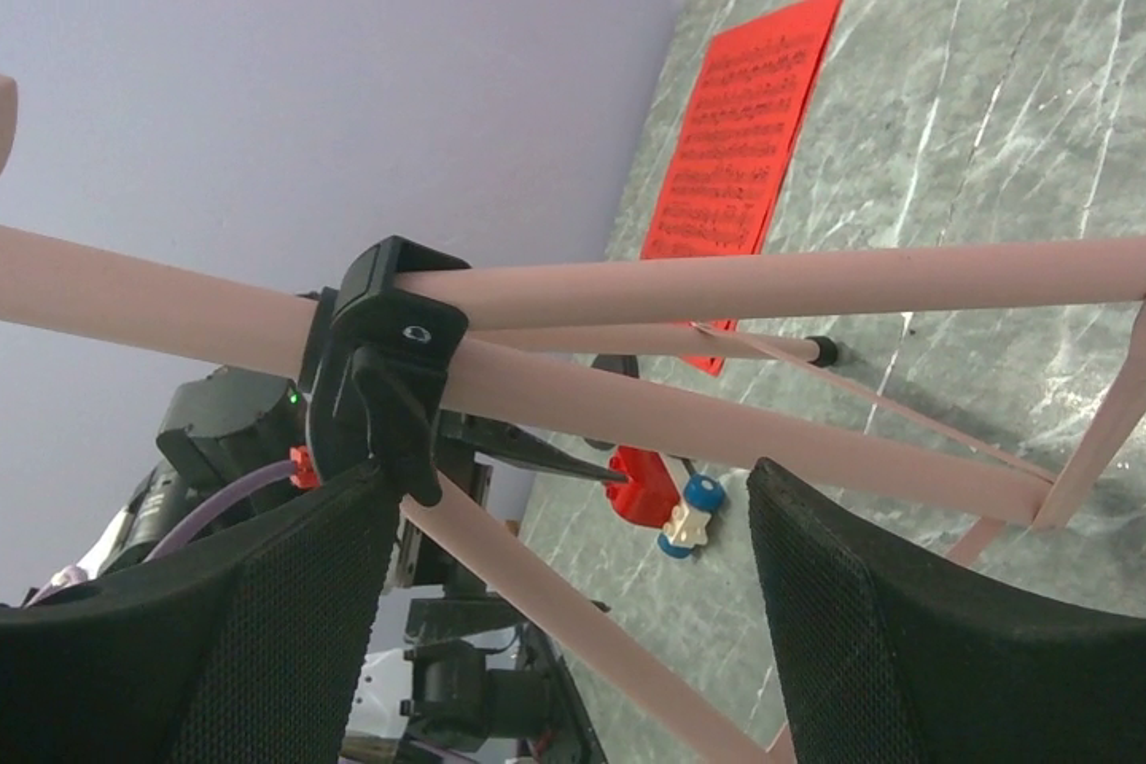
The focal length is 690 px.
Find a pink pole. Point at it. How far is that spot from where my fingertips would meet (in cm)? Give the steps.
Where the fingertips would meet: pixel (573, 465), depth ≈ 14.9 cm
Pink pole: pixel (1035, 274), depth ≈ 13.8 cm
Forward = object depth - fingertip depth = 13.8 - 14.9 = -1.1 cm
Right of the fingertips ≈ 9.3 cm
Down from the fingertips ≈ -4.0 cm
Distance = √(forward² + right² + down²) = √((-1.1)² + 9.3² + (-4.0)²) = 10.2 cm
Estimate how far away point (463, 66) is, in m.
0.775
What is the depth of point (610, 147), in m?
0.850
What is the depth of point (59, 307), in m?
0.137
